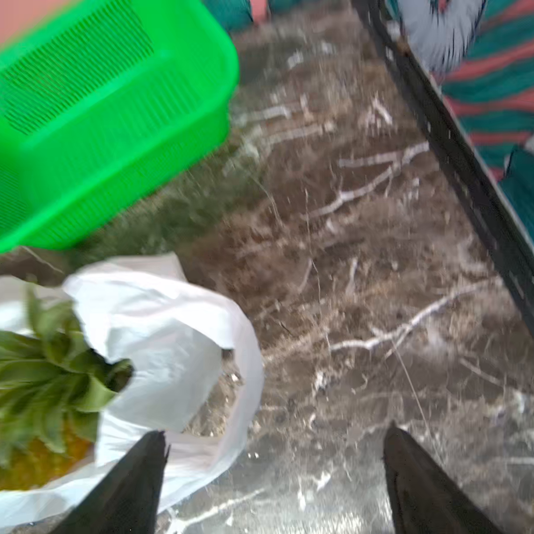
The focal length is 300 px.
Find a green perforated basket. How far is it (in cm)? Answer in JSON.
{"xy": [92, 110], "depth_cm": 48.0}
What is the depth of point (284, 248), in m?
0.380
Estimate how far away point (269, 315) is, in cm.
36.1
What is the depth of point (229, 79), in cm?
33.6
